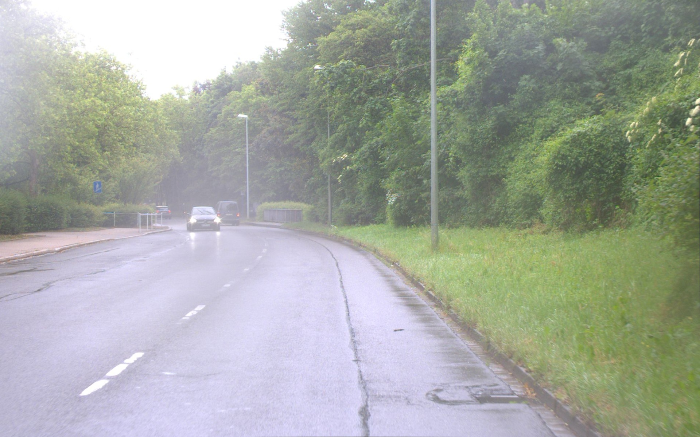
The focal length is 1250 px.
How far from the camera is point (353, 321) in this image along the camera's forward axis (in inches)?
651

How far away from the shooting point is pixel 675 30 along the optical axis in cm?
3976

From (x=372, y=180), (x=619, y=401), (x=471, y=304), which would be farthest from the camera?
(x=372, y=180)

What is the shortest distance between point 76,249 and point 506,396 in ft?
125

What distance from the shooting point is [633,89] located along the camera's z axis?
3921cm

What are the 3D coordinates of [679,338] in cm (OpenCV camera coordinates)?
(273, 102, 1027)

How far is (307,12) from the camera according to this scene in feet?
232

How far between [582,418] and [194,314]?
925cm

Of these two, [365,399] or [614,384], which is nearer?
[614,384]

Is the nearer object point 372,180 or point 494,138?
point 494,138

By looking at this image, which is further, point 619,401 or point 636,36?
point 636,36

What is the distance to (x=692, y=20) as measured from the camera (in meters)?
33.5

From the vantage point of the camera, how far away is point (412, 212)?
52.0 metres

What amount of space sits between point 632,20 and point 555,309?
30.0 m

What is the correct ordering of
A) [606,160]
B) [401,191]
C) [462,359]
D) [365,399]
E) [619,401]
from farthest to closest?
[401,191]
[606,160]
[462,359]
[365,399]
[619,401]

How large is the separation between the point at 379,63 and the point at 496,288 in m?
49.7

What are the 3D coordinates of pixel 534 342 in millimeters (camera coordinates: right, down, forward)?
(1759, 1209, 11780)

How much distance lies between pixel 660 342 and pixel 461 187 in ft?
115

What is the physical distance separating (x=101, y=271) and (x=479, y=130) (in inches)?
660

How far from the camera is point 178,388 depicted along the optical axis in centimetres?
1042

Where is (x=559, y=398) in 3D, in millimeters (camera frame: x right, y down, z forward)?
(1632, 1415, 9646)

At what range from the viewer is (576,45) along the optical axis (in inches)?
1520

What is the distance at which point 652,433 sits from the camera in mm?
7188
